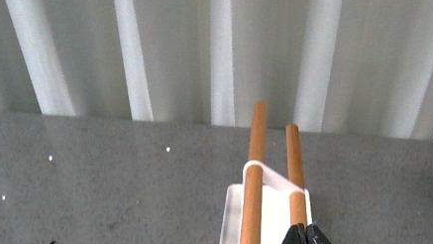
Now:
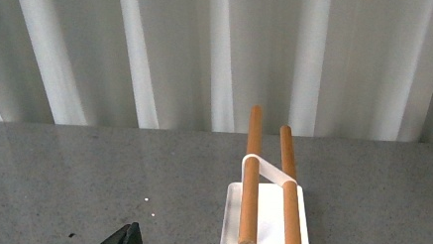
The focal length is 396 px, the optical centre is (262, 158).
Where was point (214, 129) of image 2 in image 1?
[213, 121]
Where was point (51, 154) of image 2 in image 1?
[35, 148]
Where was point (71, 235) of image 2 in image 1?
[52, 243]
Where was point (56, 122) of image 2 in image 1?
[43, 112]
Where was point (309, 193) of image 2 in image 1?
[316, 198]
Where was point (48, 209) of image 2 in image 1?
[28, 212]
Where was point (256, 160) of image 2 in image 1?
[259, 168]
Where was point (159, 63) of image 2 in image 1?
[153, 50]
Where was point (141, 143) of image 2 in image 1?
[133, 137]
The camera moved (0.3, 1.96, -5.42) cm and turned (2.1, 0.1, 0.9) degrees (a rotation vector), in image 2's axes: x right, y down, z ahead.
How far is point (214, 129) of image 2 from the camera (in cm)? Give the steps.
In image 1: (213, 121)
Lens distortion: small
Without the rotation = (213, 121) rotated by (-2.1, -0.1, -0.9) degrees = (212, 136)
Parallax in y = 136 - 129 = 7 px, too small to triangulate
Depth by eye ~ 76.5 cm
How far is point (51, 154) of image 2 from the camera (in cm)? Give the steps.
In image 1: (35, 148)
Lens distortion: small
Without the rotation = (35, 148) rotated by (-2.1, -0.1, -0.9) degrees = (34, 166)
Parallax in x = 34 - 51 = -17 px
Pixels from centre = 34 - 262 = -228 px
Depth = (focal length * move right - pixels from centre * move ahead) / parallax = (396 * 0.3 - (-228) * (-5.42)) / (-17) = (118.8 - 1235.76) / (-17) = -1116.96 / (-17) = 65.7 cm
